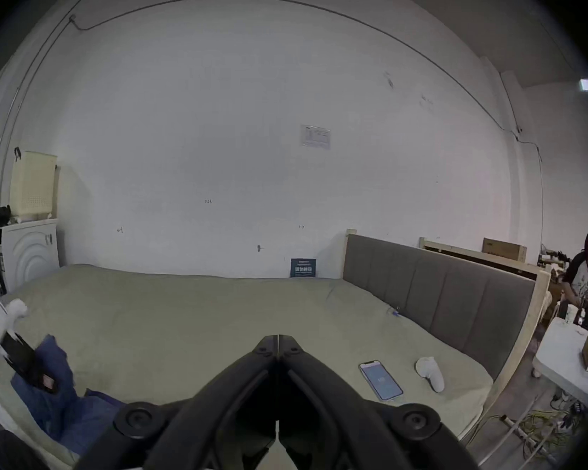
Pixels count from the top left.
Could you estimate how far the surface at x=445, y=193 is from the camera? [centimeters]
172.6 centimeters

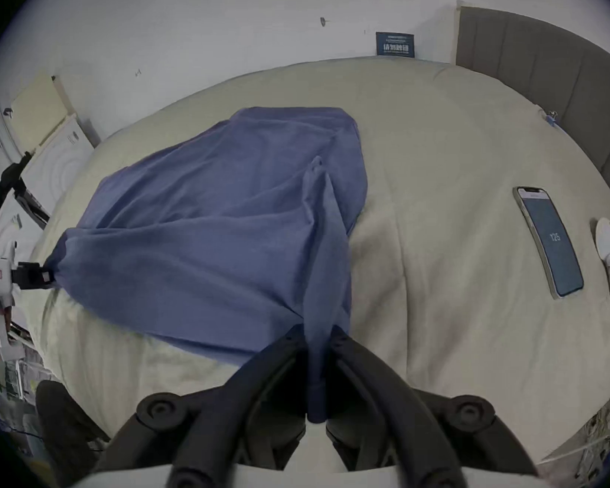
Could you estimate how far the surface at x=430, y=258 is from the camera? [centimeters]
15.6 centimeters

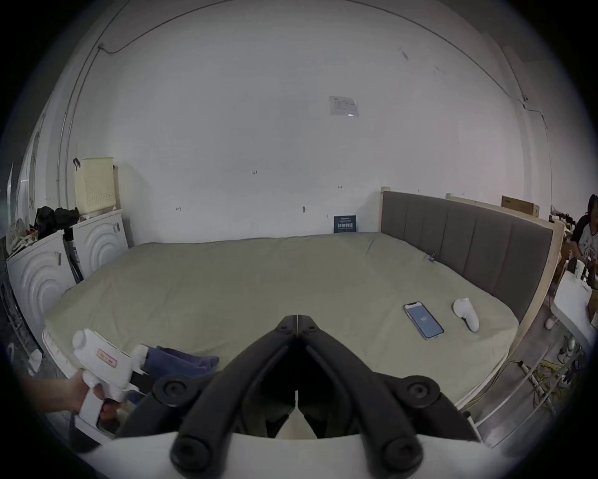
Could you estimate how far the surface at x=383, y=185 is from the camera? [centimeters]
126.0 centimeters

